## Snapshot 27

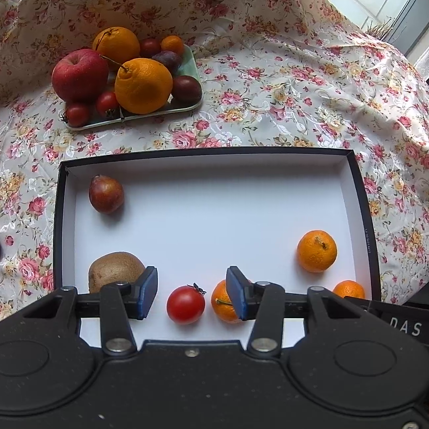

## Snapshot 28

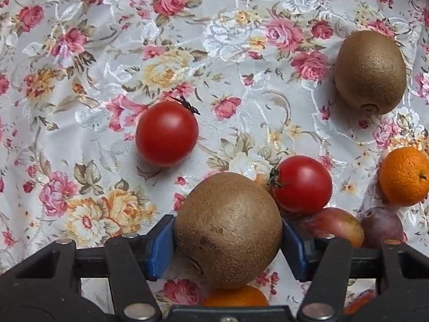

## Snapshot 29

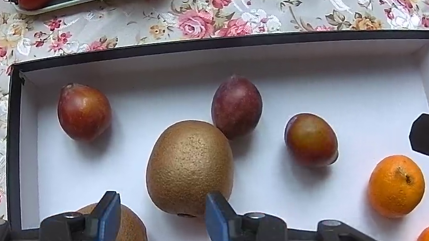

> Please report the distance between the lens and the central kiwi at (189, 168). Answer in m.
0.194 metres
